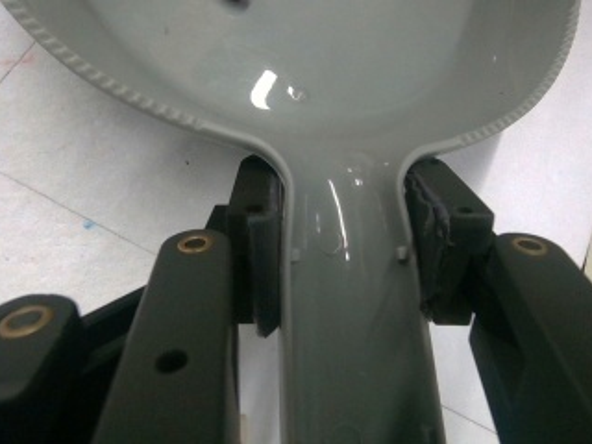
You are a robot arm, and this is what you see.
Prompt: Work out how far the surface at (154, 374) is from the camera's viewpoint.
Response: about 0.052 m

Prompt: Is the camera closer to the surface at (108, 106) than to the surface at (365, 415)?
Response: no

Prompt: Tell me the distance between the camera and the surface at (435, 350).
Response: about 0.129 m

